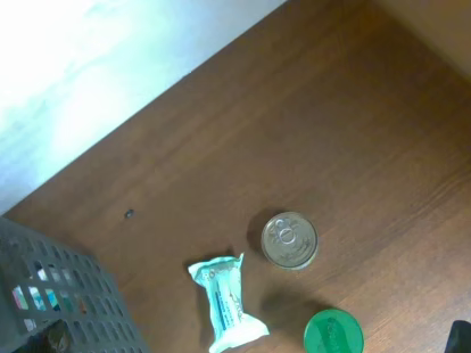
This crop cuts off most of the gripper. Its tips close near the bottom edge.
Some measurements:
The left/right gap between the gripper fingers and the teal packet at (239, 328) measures one inch to the left.
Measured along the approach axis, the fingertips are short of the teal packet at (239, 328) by eleven inches.
